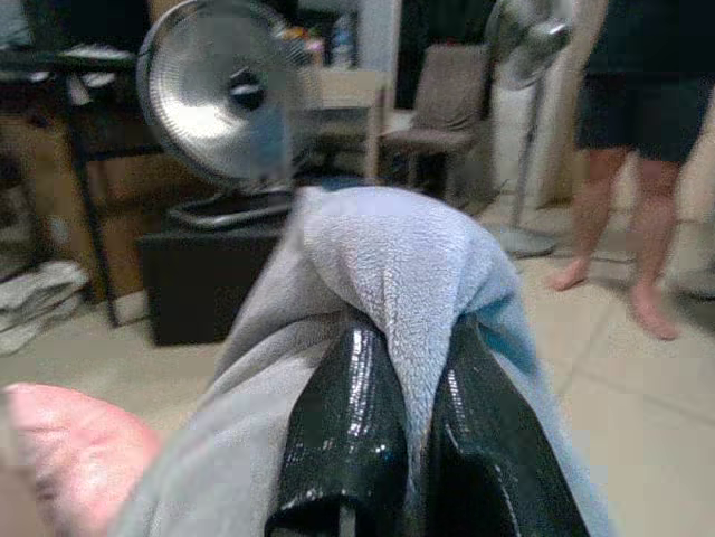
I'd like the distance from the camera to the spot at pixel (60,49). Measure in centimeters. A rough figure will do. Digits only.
115
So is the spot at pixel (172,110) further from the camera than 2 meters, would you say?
No
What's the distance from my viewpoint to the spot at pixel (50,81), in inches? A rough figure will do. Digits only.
39
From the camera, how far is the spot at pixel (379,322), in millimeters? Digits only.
74
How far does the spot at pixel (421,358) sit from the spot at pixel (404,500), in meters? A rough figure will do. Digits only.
0.02
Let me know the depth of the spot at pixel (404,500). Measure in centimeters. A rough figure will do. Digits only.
6
